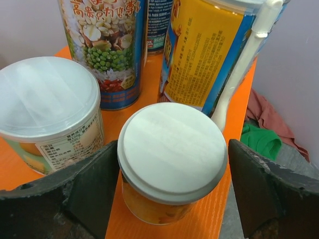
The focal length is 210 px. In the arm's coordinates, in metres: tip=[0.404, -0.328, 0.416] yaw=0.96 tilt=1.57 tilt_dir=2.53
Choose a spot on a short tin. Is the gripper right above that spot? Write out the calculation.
Short tin: at (171, 147)
Going straight down, the gripper lands at: (174, 144)
Error right in the image ≈ -0.004 m
Error up in the image ≈ -0.016 m
Image right, in the arm's axes = (cos(yaw), sin(yaw)) = (cos(0.96), sin(0.96)) = (0.574, 0.819)
Image up, in the arm's axes = (-sin(yaw), cos(yaw)) = (-0.819, 0.574)
Move = error right × image right + error up × image up = -0.004 × (0.574, 0.819) + (-0.016) × (-0.819, 0.574) = (0.011, -0.012) m
Goal = tip + move = (0.404, -0.328) + (0.011, -0.012) = (0.415, -0.340) m
Length of the move = √(0.011² + (-0.012)²) = 0.016 m
Lined up (within 0.02 m)? 0.016 < 0.02, so yes
